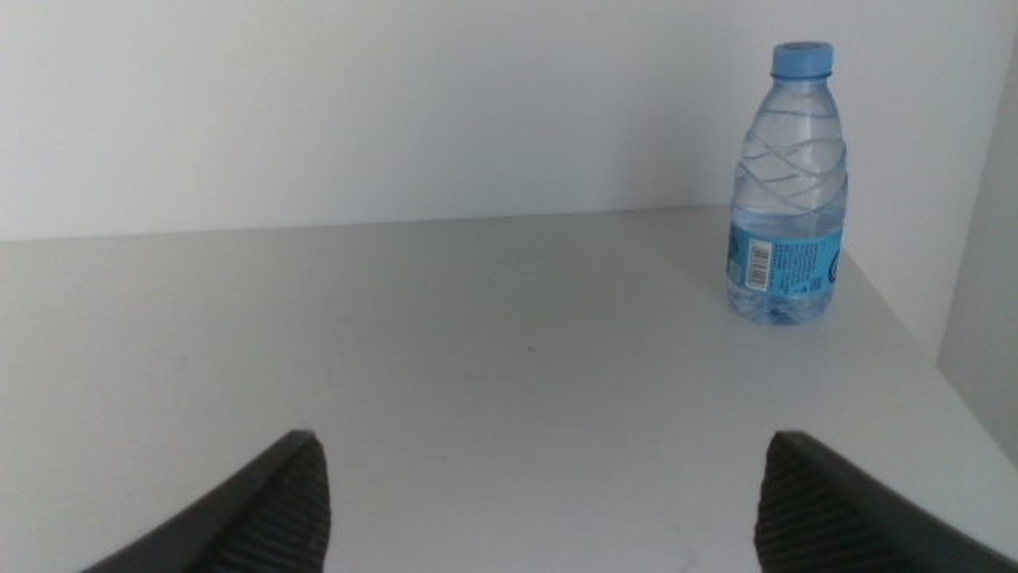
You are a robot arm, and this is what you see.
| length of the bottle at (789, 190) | 6 in |
